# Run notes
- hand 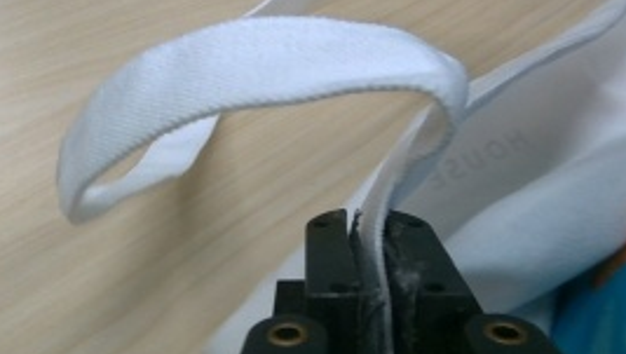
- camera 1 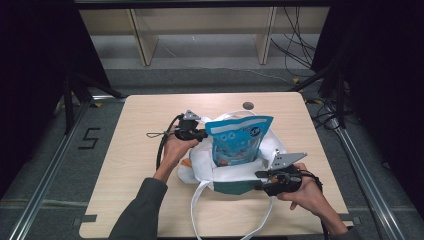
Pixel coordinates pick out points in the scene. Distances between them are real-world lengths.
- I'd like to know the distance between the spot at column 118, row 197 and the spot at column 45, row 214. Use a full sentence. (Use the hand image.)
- In the real scene, the spot at column 118, row 197 and the spot at column 45, row 214 are separated by 0.031 m, point to point.
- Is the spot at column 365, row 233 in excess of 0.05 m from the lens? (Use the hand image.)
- Yes.
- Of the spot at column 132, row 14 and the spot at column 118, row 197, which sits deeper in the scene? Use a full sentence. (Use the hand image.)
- Of the spot at column 132, row 14 and the spot at column 118, row 197, the camera is farther from the spot at column 132, row 14.
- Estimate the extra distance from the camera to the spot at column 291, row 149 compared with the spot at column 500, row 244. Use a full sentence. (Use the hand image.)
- Compared with the spot at column 500, row 244, the spot at column 291, row 149 is farther from the lens by 0.078 m.
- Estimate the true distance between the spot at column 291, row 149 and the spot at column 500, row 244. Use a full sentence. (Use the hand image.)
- The real-world distance between the spot at column 291, row 149 and the spot at column 500, row 244 is approximately 0.115 m.
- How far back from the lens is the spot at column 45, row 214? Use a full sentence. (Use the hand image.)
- From the lens, the spot at column 45, row 214 is about 0.221 m away.
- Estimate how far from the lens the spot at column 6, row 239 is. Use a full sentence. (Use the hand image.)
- The depth at the spot at column 6, row 239 is 0.212 m.
